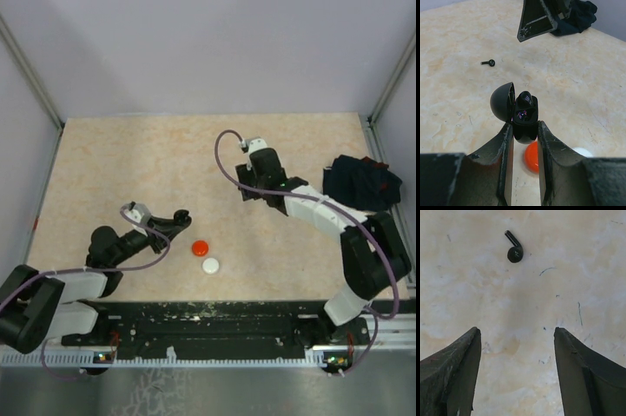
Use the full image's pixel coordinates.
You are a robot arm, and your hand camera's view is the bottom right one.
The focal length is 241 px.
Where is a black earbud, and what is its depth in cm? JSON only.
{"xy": [514, 252], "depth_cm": 23.5}
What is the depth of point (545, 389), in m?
0.244
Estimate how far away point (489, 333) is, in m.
0.242
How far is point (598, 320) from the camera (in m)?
0.244
